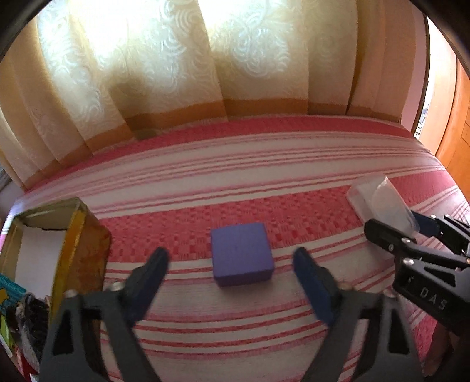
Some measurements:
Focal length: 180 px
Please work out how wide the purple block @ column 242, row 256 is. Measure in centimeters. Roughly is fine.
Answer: The purple block @ column 242, row 256: about 4 centimeters.
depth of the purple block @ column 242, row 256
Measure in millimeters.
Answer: It's about 109 millimeters away.
